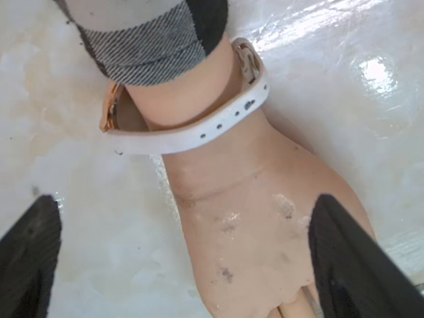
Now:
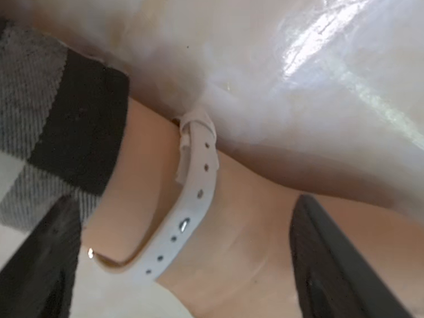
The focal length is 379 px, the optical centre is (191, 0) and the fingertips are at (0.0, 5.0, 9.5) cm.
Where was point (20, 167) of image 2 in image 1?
[179, 0]
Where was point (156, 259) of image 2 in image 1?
[215, 126]
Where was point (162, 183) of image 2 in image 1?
[231, 75]
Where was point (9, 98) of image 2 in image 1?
out of view
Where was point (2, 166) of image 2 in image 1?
out of view
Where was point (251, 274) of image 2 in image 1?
[254, 170]
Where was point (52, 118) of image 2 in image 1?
out of view
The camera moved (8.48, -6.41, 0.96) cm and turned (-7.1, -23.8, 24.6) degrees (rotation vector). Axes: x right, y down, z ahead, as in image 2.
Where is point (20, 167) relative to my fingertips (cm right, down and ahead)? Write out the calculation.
Same point in image 1: (179, 0)
Lens distortion: small
With the camera's turn undone = (179, 0) rotated by (7.1, 23.8, -24.6) degrees = (330, -78)
Parallax in x = 330 - 20 = 310 px
Pixels from centre = 330 - 191 = 139 px
Depth = (focal length * move right - pixels from centre * move ahead) / parallax = (379 * 8.48 - 139 * 0.96) / 310 = (3213.92 - 133.44) / 310 = 3080.48 / 310 = 9.9 cm
Right of the camera ≈ -4.5 cm
Down from the camera ≈ 4.1 cm
From the fingertips = (right, down, depth) - fingertips = (-4.5, 4.1, 9.9) - (0.0, 5.0, 9.5) = (-4.5, -0.9, 0.4) cm
Between the fingers? maybe
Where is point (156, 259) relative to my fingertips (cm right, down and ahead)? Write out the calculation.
Same point in image 1: (215, 126)
Lens distortion: small
With the camera's turn undone = (215, 126) rotated by (7.1, 23.8, -24.6) degrees = (428, 31)
Parallax in x = 428 - 156 = 272 px
Pixels from centre = 428 - 191 = 237 px
Depth = (focal length * move right - pixels from centre * move ahead) / parallax = (379 * 8.48 - 237 * 0.96) / 272 = (3213.92 - 227.52) / 272 = 2986.4 / 272 = 11.0 cm
Right of the camera ≈ -1.0 cm
Down from the camera ≈ 7.0 cm
From the fingertips = (right, down, depth) - fingertips = (-1.0, 7.0, 11.0) - (0.0, 5.0, 9.5) = (-1.0, 2.0, 1.5) cm
Between the fingers? no
